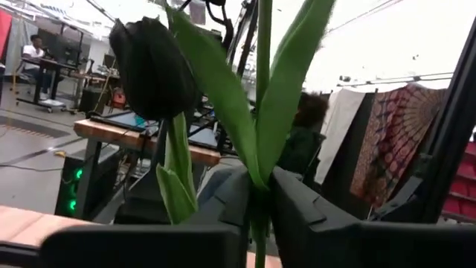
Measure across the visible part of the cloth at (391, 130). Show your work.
Real size ≈ 131.0 cm
Edge pixels: (357, 196), (416, 84)
Apparent size = sqrt((416 - 357)^2 + (196 - 84)^2) = 127 px
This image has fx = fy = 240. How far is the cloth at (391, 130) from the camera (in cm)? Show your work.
Distance from the camera = focal length * real size / apparent size = 240 * 131.0 / 127 = 247.6 cm
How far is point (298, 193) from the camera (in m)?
0.08
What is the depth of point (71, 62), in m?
4.73
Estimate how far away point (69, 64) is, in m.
4.72
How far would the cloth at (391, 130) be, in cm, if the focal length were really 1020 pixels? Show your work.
Distance from the camera = focal length * real size / apparent size = 1020 * 131.0 / 127 = 1052.1 cm
